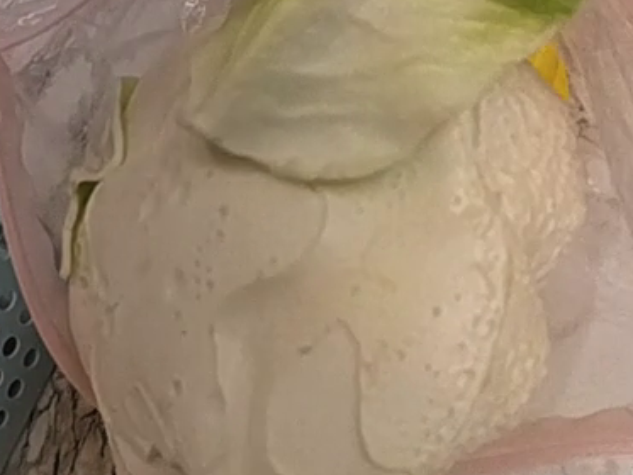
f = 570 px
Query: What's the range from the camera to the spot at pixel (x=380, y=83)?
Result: approximately 7.6 cm
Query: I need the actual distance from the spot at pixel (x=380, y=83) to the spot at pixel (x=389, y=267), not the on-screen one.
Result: approximately 2.5 cm
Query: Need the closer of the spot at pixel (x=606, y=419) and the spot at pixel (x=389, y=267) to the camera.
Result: the spot at pixel (x=389, y=267)
